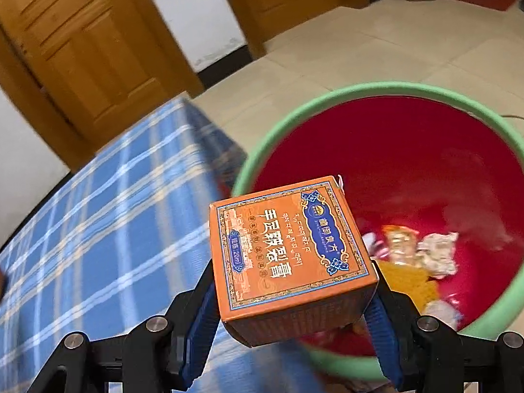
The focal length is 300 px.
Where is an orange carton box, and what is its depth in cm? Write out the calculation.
Pixel: (290, 259)
Opposite edges: (215, 278), (363, 245)
Span in pixels = √((363 - 215)² + (278 - 245)²) = 152 px
Physical span ≈ 4.5 cm
Depth = focal length · physical span / span in pixels = 300 · 4.5 / 152 = 8.9 cm
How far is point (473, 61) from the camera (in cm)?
108.3
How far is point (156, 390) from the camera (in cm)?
4.9
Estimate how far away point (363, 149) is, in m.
0.304
